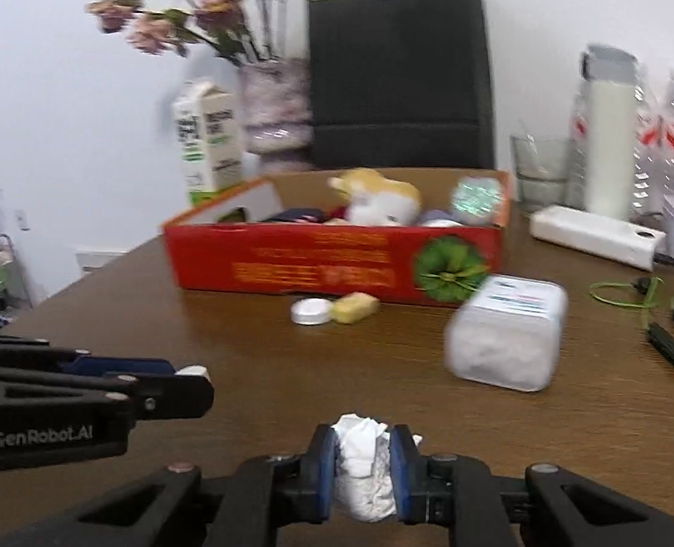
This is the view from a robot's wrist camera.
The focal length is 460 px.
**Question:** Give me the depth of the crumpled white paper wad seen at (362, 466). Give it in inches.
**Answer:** 4.5 in from the camera.

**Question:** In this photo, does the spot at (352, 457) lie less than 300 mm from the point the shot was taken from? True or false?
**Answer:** True.

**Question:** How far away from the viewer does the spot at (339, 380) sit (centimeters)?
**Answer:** 29.2 cm or so.

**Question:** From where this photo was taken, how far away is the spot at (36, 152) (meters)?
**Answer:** It's roughly 1.220 m from the lens.

